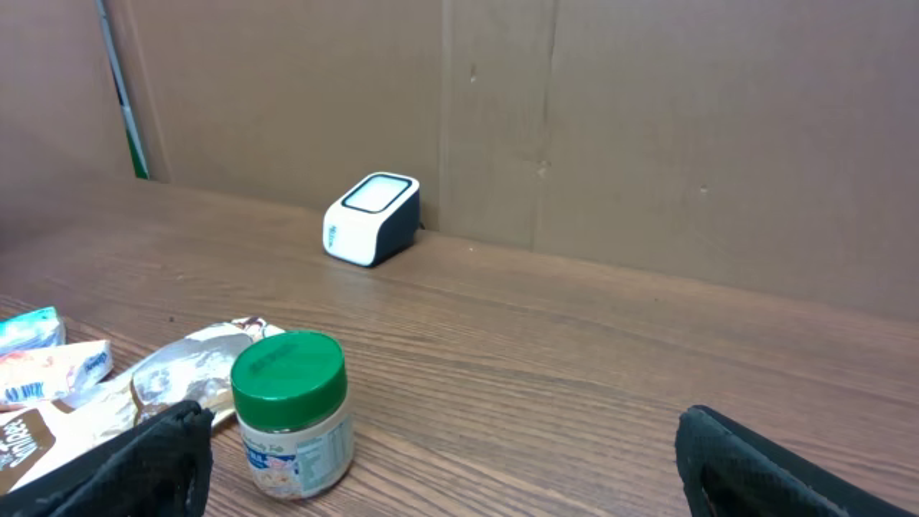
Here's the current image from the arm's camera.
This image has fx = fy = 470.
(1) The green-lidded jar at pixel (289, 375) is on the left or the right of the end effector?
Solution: left
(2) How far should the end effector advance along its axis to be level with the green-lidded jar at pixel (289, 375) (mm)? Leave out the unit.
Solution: 143
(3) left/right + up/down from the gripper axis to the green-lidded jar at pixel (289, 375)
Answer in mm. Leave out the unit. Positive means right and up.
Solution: -97, -103
